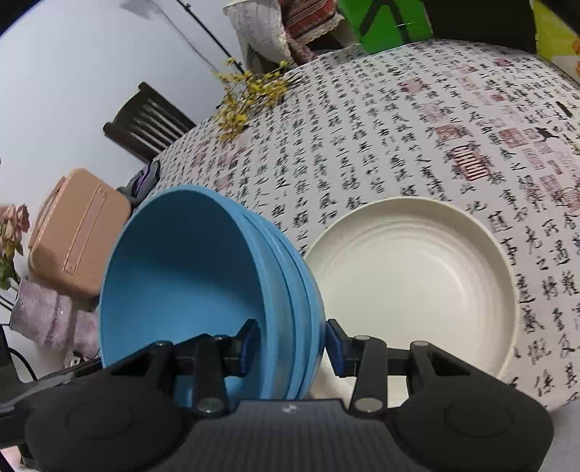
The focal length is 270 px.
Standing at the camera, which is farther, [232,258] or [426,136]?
[426,136]

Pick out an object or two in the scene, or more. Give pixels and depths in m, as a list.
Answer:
- blue bowls (181, 272): 0.177 m
- pink case (76, 232): 0.520 m
- dark chair (145, 123): 0.956 m
- wide white ribbed plate (409, 283): 0.234 m

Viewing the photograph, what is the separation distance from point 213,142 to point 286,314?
635 millimetres

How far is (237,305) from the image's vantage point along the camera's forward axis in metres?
0.175

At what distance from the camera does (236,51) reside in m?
1.377

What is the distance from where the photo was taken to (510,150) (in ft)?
0.763

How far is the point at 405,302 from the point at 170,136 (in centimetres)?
124.7

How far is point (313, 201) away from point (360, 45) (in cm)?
52.8

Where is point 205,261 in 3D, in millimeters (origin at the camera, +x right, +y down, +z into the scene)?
(-57, 0, 173)

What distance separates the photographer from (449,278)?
21.1cm

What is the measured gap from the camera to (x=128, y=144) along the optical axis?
86.3 cm

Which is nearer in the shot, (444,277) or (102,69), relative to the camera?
(444,277)

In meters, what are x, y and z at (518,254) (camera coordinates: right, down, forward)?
(0.223, -0.007, 0.195)

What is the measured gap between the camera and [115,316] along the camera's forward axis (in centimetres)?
15.1

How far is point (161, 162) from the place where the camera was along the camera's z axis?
77.2 cm

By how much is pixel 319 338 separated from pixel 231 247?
0.255ft

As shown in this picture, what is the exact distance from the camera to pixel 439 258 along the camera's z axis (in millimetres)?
221

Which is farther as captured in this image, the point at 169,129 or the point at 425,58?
the point at 169,129
